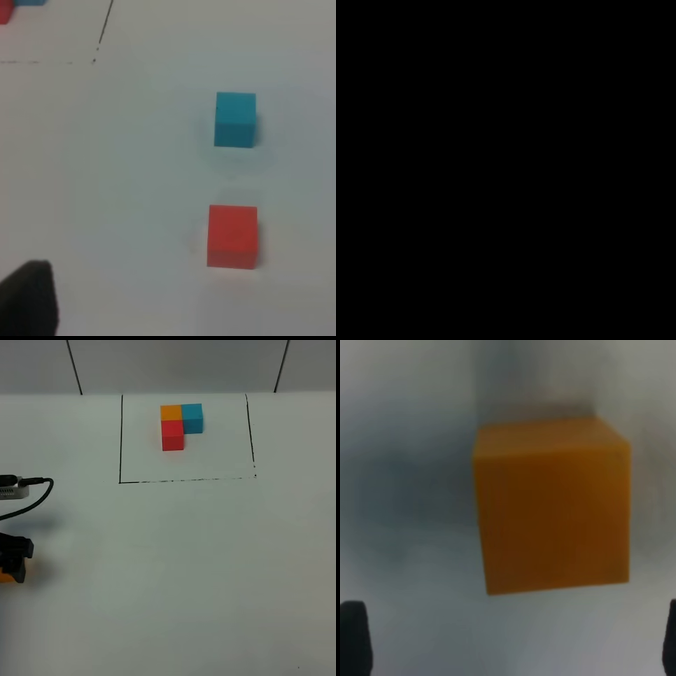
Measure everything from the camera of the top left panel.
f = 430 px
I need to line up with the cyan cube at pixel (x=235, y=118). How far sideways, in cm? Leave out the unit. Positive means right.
5.1
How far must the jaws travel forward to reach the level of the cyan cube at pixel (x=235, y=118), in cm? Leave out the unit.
30.1
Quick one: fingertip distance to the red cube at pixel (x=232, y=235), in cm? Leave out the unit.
22.9
